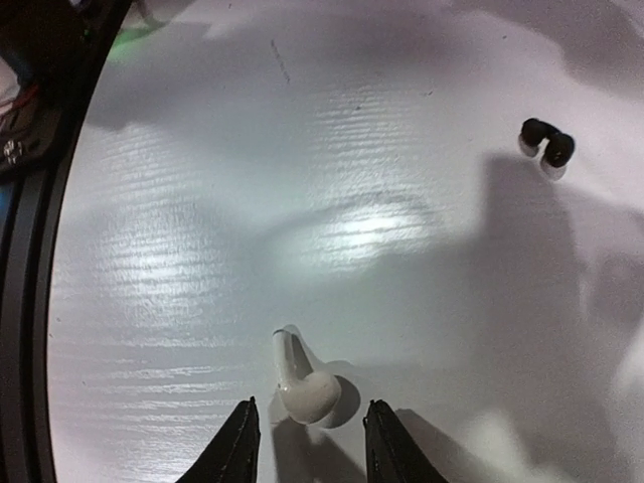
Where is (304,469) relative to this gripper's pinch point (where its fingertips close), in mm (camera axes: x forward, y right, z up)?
(3, -3, -23)

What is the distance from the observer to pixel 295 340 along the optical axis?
0.11m

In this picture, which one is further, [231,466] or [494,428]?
[494,428]

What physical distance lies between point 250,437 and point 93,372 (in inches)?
3.11

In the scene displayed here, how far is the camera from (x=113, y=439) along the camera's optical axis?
103mm

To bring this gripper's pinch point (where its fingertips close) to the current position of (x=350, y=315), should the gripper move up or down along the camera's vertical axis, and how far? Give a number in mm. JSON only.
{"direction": "up", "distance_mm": 27}

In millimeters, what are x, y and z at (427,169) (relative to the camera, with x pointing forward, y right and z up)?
(132, 46, 29)

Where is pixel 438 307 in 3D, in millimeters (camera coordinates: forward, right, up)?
(112, 43, -22)

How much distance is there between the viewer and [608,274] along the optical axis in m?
0.11

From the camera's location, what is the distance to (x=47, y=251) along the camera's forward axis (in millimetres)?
135

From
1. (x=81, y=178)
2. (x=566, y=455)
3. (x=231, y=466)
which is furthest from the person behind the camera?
(x=81, y=178)

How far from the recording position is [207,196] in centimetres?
13.6

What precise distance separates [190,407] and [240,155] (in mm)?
102

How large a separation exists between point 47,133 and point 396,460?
223 mm

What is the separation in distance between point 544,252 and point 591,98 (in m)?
0.12

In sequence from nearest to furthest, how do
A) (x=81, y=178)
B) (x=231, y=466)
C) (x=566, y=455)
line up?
(x=231, y=466) → (x=566, y=455) → (x=81, y=178)

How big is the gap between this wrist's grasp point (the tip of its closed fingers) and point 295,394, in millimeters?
9

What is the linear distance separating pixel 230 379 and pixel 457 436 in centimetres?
7.9

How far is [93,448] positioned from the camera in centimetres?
10.1

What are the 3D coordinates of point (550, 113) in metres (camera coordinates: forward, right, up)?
(0.139, 0.122, 0.066)

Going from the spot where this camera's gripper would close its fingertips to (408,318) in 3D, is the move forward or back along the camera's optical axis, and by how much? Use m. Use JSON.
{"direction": "forward", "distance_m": 0.018}

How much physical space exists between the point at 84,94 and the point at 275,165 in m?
0.15

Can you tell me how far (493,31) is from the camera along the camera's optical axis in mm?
165

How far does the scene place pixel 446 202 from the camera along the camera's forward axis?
126 mm

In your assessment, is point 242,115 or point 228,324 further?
point 242,115

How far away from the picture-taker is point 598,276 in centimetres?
10.8

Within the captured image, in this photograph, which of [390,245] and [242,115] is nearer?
[390,245]
